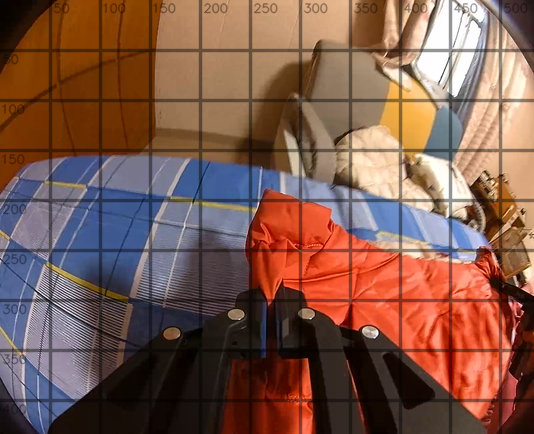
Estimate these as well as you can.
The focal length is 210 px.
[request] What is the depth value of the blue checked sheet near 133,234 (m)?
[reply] 0.230m.
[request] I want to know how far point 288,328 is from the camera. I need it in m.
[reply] 0.070m.
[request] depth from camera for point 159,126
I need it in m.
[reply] 1.256m.
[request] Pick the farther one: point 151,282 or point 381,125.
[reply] Point 381,125.
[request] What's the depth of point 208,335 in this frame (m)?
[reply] 0.062m.
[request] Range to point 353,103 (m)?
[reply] 0.806m.
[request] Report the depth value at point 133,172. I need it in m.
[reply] 0.296m.
